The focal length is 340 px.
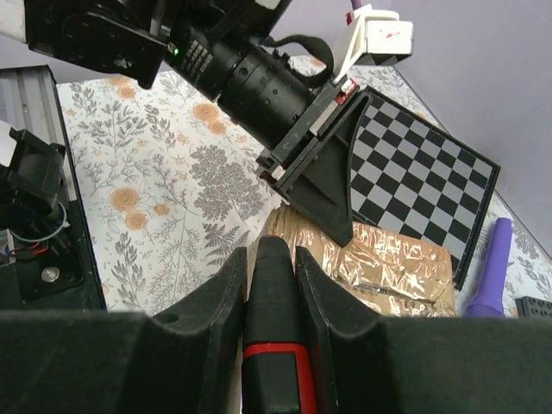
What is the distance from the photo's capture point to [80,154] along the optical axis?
0.515 meters

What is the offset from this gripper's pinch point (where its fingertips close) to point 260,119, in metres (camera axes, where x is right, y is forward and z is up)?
(-0.010, 0.101, 0.086)

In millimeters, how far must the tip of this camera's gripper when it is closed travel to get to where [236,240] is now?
354

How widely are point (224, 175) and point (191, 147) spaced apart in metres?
0.077

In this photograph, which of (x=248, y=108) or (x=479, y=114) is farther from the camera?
(x=479, y=114)

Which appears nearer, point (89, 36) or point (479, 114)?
point (89, 36)

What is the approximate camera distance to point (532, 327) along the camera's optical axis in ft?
0.108

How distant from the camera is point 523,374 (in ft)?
0.098

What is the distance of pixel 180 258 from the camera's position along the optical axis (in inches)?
18.41

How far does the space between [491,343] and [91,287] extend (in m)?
0.479

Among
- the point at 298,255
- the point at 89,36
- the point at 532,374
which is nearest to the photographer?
the point at 532,374

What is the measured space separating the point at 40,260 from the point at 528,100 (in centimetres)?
80.8

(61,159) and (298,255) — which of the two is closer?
(298,255)

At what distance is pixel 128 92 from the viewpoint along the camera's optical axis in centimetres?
59.7

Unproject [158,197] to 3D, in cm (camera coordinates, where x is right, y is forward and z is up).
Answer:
(-17.7, 50.6, 2.1)

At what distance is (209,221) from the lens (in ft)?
1.653

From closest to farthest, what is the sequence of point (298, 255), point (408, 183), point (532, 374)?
point (532, 374) → point (298, 255) → point (408, 183)

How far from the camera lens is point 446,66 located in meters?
0.713

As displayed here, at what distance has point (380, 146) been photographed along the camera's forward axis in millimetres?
627

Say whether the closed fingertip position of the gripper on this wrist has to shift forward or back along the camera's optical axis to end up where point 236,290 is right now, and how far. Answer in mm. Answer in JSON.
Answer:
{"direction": "back", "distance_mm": 52}

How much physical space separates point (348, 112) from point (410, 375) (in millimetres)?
233

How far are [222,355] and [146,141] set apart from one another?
1.762ft

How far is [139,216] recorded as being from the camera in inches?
19.11

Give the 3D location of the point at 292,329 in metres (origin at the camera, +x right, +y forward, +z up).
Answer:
(0.005, 0.092, -0.032)

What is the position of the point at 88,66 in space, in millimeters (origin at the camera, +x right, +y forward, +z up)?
(-120, 215, 92)

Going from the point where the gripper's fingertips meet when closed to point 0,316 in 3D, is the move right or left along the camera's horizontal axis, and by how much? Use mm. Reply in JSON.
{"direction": "left", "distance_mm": 27}

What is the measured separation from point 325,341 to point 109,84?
2.178 ft
